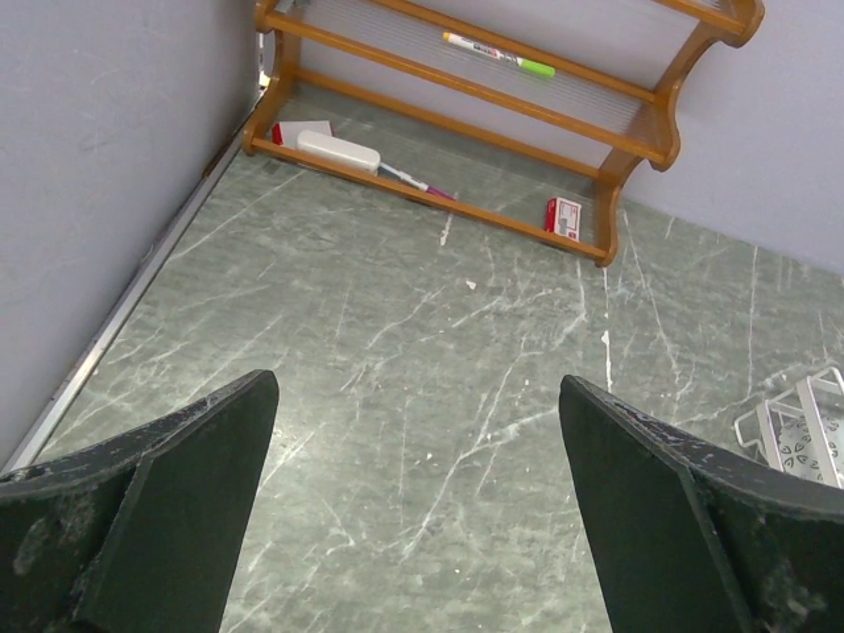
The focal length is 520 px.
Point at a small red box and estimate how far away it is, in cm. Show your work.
Pixel: (565, 214)
Endpoints: (545, 213), (579, 222)
Apparent size = √((579 - 545)² + (222 - 213)²) = 35 px
Real size ≈ 4.8 cm
Distance from the camera = focal length × real size / apparent size = 520 × 4.8 / 35 = 71.3 cm
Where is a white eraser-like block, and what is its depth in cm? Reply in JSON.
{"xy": [336, 153], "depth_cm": 63.3}
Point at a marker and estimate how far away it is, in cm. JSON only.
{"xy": [499, 53], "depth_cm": 62.9}
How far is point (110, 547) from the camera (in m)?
0.074
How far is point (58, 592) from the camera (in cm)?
6.6
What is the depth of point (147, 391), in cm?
45.5
